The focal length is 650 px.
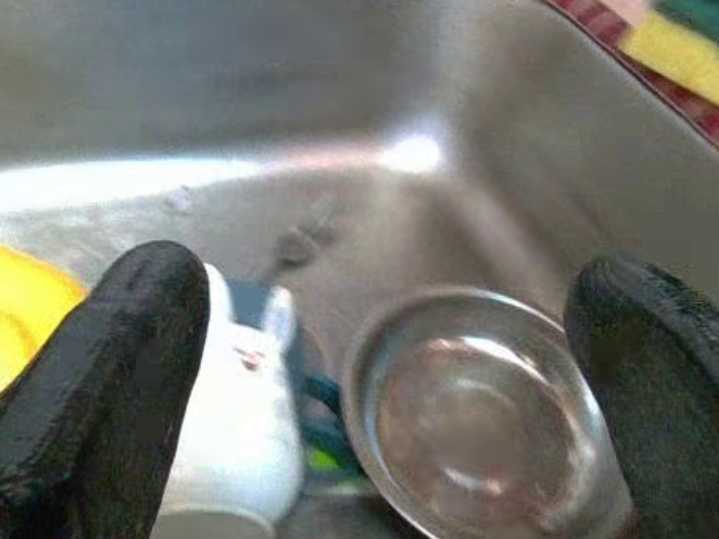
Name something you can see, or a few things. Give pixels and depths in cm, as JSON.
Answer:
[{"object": "bowl", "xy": [482, 429], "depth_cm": 32.8}, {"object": "mug", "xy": [228, 441], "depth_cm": 23.4}]

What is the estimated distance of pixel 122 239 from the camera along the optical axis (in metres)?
0.36

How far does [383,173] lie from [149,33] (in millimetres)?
184

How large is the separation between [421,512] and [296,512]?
0.06 meters

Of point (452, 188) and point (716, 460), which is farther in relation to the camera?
point (452, 188)

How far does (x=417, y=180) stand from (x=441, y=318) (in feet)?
0.43

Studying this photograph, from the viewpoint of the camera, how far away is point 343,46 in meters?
0.37

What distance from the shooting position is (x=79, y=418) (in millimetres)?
62

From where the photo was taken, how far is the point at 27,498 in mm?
55

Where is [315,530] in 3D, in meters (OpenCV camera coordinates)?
(-0.019, 0.113, 0.281)

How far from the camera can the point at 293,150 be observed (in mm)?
416

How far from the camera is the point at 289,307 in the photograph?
0.29 metres

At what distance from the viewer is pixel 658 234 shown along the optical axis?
324mm

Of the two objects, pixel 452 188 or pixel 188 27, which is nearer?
pixel 188 27

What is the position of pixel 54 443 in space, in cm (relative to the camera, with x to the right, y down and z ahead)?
(-2.8, 1.6, 5.9)

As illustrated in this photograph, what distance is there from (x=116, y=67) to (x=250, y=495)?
0.755 feet

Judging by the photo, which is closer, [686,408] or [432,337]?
[686,408]

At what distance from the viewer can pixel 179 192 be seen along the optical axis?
388 millimetres
